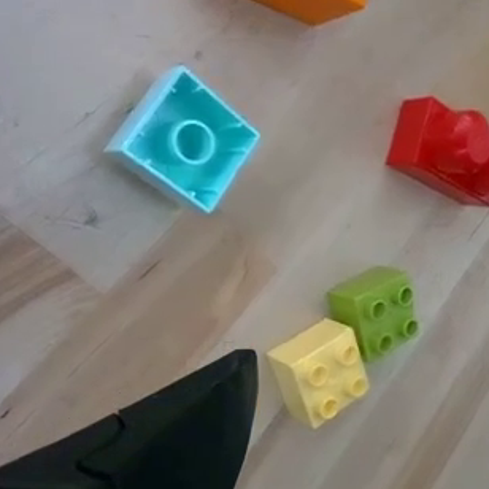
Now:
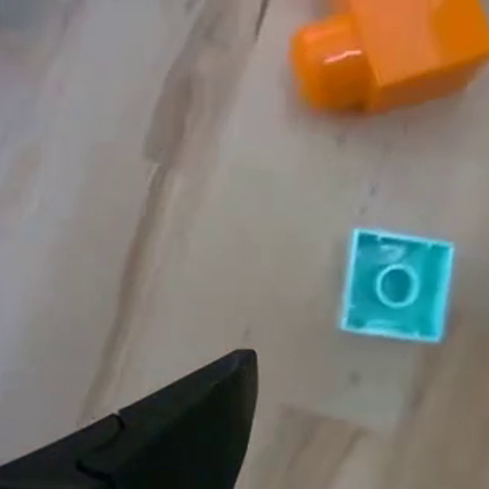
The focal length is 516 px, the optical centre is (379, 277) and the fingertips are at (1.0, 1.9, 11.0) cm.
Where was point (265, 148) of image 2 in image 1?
out of view
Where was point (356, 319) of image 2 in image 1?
[136, 151]
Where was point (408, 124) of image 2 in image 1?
[255, 25]
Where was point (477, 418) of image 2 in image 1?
[197, 311]
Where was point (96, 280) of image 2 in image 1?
out of view
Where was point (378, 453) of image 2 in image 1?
[80, 305]
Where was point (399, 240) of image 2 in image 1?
[215, 102]
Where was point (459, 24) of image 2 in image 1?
out of view
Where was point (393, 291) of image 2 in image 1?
[185, 146]
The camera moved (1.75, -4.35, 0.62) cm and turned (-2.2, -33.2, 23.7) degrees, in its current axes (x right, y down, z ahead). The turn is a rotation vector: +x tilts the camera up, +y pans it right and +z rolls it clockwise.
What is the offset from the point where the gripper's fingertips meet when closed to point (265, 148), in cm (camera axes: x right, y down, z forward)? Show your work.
In image 1: out of view, so can't triangulate
Depth by eye ≈ 17.4 cm
Right of the camera = (x - centre x) · depth / focal length = (265 - 379) · 17.4 / 516 = -3.8 cm
Down from the camera = (y - centre y) · depth / focal length = (148 - 277) · 17.4 / 516 = -4.3 cm
Offset = (right, down, depth) - fingertips = (-3.8, -4.3, 17.4) - (1.0, 1.9, 11.0) = (-4.8, -6.2, 6.4) cm
Between the fingers? no
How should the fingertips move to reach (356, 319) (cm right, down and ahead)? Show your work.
In image 1: (136, 151)
Lens distortion: small
Without the rotation = (136, 151) rotated by (2.2, 33.2, -23.7) degrees = (412, 184)
Disparity in y = 184 - 319 = -135 px
Pixels from centre = 184 - 277 = -93 px
Depth = (focal length · move down - pixels from centre · move ahead) / disparity = (516 · (-4.35) - (-93) · 0.62) / (-135) = (-2244.6 - (-57.66)) / (-135) = -2186.94 / (-135) = 16.2 cm
Right of the camera = (x - centre x) · depth / focal length = (356 - 379) · 16.2 / 516 = -0.7 cm
Down from the camera = (y - centre y) · depth / focal length = (319 - 277) · 16.2 / 516 = 1.3 cm
Offset = (right, down, depth) - fingertips = (-0.7, 1.3, 16.2) - (1.0, 1.9, 11.0) = (-1.7, -0.6, 5.2) cm
Between the fingers? no
